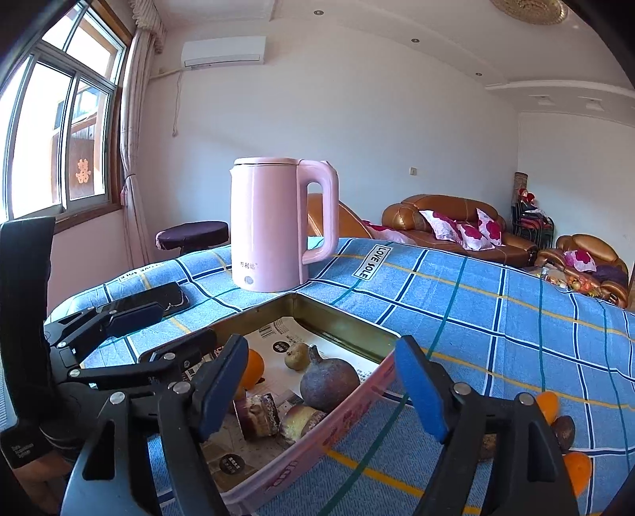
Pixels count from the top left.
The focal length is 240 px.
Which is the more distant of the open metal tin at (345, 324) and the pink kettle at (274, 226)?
pink kettle
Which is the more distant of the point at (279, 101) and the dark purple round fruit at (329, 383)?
point at (279, 101)
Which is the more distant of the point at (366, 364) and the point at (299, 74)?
point at (299, 74)
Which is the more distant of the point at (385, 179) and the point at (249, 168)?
point at (385, 179)
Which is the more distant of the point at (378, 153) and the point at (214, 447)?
point at (378, 153)
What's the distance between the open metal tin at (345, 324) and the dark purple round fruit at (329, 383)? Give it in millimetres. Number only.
97
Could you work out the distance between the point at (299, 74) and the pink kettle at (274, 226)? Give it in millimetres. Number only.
2367
